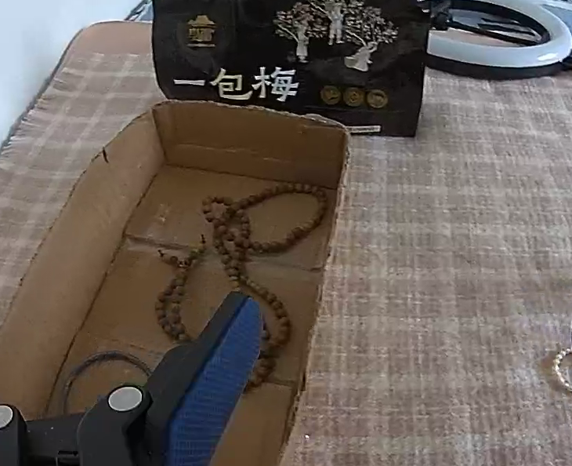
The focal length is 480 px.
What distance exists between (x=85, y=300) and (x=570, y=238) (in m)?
0.358

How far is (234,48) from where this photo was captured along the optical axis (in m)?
0.383

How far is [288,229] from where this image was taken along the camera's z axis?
13.66 inches

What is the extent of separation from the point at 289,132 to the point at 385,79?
3.77 inches

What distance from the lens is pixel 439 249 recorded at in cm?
33.1

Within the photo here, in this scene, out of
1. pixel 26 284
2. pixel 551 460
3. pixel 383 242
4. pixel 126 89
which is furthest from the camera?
pixel 126 89

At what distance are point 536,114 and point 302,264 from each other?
0.286 meters

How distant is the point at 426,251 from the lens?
331 millimetres

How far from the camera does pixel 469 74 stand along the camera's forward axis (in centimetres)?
46.6

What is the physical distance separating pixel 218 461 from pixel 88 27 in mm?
545

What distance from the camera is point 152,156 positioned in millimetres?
382

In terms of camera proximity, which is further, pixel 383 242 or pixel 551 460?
pixel 383 242

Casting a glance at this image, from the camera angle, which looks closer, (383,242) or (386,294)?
(386,294)

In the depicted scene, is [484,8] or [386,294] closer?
[386,294]

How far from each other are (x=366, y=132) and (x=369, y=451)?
0.885 ft

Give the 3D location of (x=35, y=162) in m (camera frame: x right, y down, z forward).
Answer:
(-0.249, -0.058, 0.425)

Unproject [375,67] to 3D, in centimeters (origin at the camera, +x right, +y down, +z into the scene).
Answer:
(6.9, -13.3, 36.8)

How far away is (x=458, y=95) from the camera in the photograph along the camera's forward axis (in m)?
0.447

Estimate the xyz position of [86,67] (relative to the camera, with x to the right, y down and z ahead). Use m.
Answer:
(-0.249, -0.183, 0.523)

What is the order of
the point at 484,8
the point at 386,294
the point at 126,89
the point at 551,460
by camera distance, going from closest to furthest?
the point at 551,460
the point at 386,294
the point at 126,89
the point at 484,8

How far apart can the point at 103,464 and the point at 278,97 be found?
369mm

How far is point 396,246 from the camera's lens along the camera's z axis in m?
0.337

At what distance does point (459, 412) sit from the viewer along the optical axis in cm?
25.4
